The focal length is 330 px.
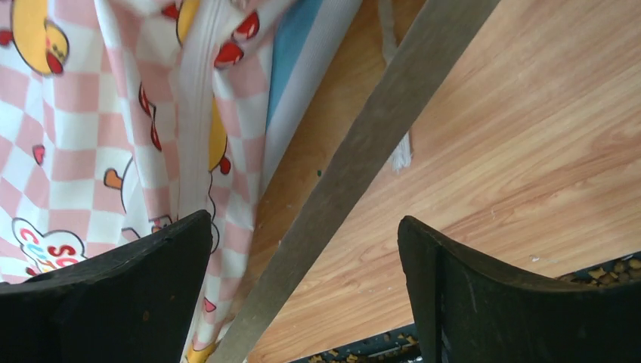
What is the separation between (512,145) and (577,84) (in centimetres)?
4.6

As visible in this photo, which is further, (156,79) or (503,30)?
(503,30)

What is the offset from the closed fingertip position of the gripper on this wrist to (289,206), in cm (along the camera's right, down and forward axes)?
(-1.9, 0.5, 13.2)

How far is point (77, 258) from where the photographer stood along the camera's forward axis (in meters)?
0.166

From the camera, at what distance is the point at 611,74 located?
0.573 ft

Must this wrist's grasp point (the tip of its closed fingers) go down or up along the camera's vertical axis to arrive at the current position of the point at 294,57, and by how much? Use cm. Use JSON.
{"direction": "up", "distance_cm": 6.8}

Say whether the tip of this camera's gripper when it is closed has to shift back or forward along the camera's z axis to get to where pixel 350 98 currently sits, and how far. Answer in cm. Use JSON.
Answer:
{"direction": "forward", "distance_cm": 8.0}

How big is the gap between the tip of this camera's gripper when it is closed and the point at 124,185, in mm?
85

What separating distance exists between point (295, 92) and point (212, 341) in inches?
5.86

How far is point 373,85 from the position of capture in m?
0.221

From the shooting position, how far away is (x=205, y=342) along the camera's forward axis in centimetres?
18.8

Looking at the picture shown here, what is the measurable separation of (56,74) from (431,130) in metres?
0.201

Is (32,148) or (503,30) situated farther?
(503,30)

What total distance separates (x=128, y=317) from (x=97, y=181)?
9.4cm

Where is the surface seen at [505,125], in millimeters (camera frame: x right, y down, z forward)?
(117, -34, 201)

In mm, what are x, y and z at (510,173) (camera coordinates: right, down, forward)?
(126, -4, 210)

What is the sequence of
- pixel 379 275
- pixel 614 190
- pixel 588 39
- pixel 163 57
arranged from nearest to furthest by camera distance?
pixel 163 57, pixel 588 39, pixel 614 190, pixel 379 275

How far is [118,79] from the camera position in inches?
4.48

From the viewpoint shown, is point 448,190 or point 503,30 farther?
point 448,190

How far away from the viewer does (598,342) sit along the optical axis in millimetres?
45

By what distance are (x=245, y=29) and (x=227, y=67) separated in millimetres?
16

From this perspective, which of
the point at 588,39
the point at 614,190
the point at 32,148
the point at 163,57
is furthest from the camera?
the point at 614,190

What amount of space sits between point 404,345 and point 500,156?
20.8 centimetres

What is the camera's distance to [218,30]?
4.78 inches

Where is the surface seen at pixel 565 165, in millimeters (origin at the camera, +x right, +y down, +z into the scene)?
(153, -8, 198)

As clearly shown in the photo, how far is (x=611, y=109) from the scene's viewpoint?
0.180 metres

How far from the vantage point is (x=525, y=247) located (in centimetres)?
22.4
